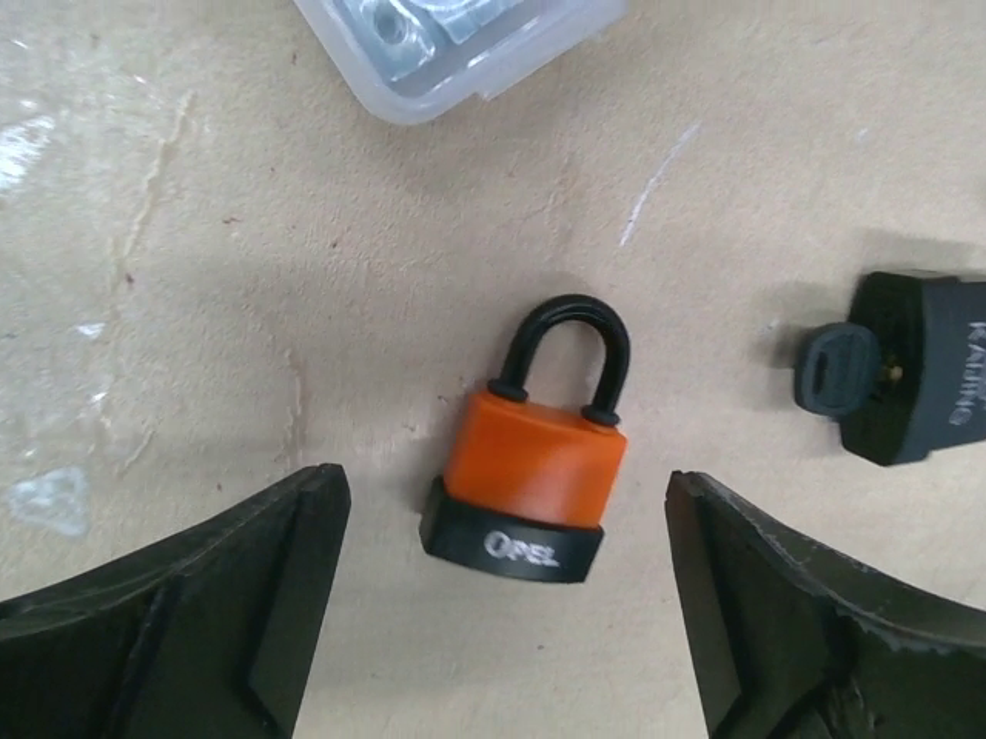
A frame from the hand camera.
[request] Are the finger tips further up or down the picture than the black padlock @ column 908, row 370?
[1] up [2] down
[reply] [2]
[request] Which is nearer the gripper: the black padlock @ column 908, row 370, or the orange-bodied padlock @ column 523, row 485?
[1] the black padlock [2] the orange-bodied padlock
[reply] [2]
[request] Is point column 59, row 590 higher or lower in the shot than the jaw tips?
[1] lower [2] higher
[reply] [1]
